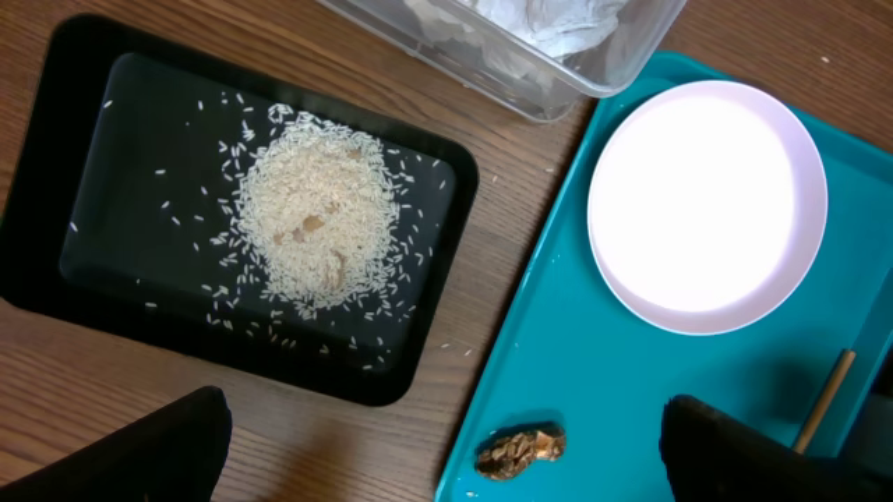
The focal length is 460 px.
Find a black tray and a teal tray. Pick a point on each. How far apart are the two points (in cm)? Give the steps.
Black tray: pixel (88, 183), depth ≈ 30.9 cm
Teal tray: pixel (588, 370), depth ≈ 35.6 cm
Offset across the image ≈ 38.5 cm
Depth offset = 35.6 − 30.9 = 4.7 cm
Total distance = √(offset across the image² + depth offset²) = √(38.5² + 4.7²) = 38.8 cm
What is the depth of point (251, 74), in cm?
30.4
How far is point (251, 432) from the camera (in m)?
0.340
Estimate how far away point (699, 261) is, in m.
0.350
